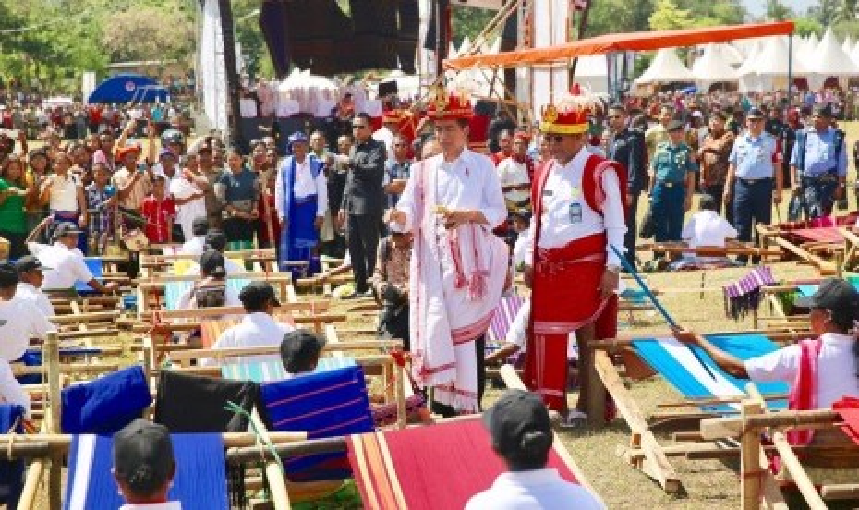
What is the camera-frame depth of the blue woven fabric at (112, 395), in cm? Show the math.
Edge pixels: (60, 420), (150, 391)
Physical size across the view ~ 36.4 cm
Size in pixels = sqrt((150 - 60)**2 + (420 - 391)**2) = 95 px
Focal length ~ 1680 px
Depth = focal length * physical size / size in pixels = 1680 * 36.4 / 95 = 643.7 cm
